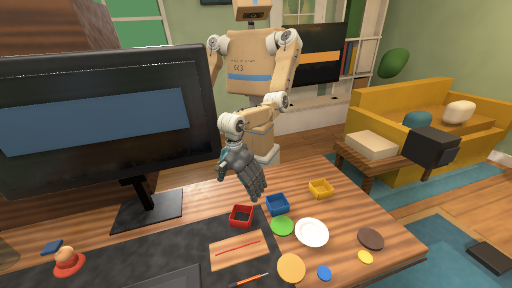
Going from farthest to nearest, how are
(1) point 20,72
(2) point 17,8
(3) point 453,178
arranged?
(3) point 453,178 > (2) point 17,8 > (1) point 20,72

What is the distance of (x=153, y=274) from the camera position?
68.5 centimetres

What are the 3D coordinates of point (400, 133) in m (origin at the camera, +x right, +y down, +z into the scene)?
(1.257, -0.091, 1.674)

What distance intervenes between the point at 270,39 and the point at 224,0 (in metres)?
2.030

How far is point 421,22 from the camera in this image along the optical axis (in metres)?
2.762

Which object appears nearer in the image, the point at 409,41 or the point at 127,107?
the point at 127,107

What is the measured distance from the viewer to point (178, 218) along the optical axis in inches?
35.33

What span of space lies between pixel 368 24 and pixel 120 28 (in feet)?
11.779

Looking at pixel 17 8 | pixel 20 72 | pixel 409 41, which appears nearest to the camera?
pixel 20 72

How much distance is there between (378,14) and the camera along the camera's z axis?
308.4cm

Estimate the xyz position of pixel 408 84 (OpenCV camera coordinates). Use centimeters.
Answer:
(181.1, -70.7, 228.5)

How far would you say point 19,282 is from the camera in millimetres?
686

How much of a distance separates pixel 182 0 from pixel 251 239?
2.855 meters

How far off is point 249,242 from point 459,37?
11.486 ft

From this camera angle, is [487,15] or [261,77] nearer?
[261,77]

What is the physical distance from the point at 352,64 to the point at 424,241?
2.775 meters

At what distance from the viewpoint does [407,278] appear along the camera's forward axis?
4.132 feet

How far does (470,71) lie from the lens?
2.367 m

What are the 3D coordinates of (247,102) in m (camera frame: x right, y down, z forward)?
(-0.144, -0.703, 3.261)

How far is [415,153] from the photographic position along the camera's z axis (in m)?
1.147

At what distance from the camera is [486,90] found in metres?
2.266

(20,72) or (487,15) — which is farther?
(487,15)

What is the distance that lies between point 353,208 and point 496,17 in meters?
2.980
